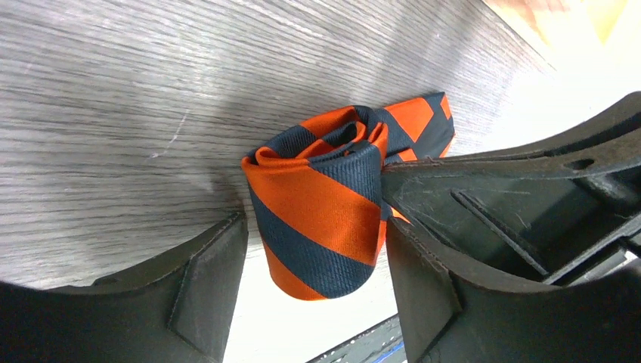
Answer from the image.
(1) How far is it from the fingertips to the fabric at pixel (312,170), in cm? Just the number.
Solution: 4.0
